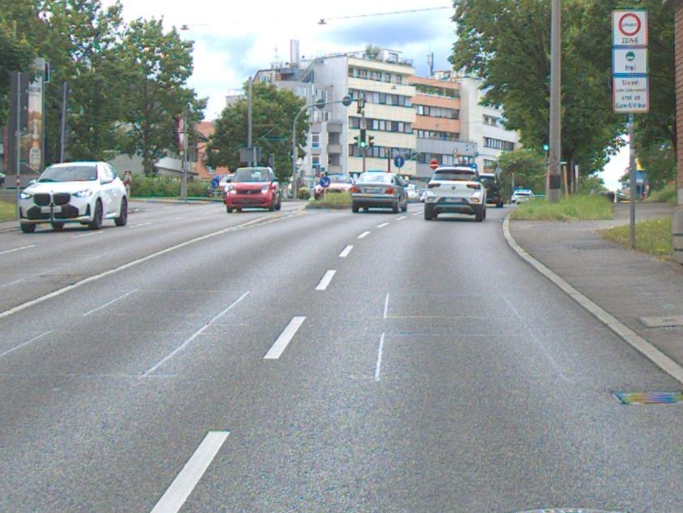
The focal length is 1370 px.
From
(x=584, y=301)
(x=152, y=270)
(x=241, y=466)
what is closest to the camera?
(x=241, y=466)

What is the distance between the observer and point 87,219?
3463 centimetres

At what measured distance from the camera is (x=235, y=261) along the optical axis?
70.1 feet

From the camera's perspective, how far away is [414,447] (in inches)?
298

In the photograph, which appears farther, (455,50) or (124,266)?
(455,50)

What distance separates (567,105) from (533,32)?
3153 millimetres

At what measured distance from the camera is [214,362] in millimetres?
10834

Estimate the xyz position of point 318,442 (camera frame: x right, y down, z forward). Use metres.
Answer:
(-0.12, 0.97, 7.69)

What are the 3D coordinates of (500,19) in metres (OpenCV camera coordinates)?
(6.44, -9.10, 54.81)

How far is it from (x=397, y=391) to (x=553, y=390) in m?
1.09

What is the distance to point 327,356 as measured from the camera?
11038 millimetres

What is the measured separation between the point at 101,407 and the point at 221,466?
5.85 ft

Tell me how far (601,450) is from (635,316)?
626 centimetres

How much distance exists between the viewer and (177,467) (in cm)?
713

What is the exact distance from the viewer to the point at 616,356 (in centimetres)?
1105

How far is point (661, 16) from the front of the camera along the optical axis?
2434 cm

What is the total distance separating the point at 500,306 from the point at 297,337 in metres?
3.38

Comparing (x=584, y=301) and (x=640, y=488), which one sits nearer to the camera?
(x=640, y=488)

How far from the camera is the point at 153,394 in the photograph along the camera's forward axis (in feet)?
30.4

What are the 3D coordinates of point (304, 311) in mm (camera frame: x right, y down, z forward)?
(-377, 543, 14395)

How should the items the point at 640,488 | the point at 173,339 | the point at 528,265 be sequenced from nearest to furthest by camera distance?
1. the point at 640,488
2. the point at 173,339
3. the point at 528,265

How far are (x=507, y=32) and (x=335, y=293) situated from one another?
38.7 meters

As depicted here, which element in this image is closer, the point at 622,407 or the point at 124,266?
the point at 622,407
